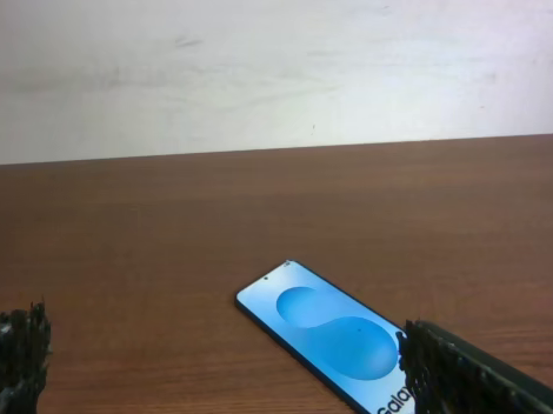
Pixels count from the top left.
the phone side relative to gripper (left/right) = Right
end effector to the phone axial = 14.9 cm
